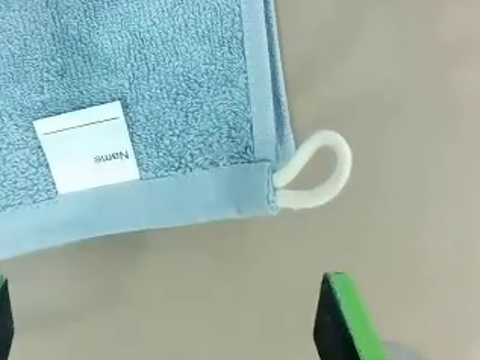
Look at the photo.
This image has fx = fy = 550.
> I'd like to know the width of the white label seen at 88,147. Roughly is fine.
approx. 3 cm
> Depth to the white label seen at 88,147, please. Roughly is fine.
approx. 20 cm
